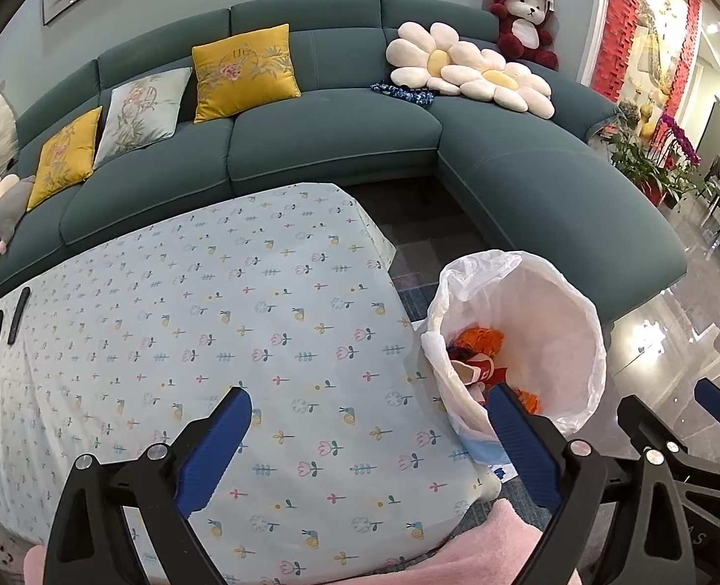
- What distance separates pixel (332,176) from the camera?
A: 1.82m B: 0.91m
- B
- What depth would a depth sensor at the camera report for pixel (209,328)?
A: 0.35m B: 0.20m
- A
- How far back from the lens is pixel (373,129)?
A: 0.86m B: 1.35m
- A
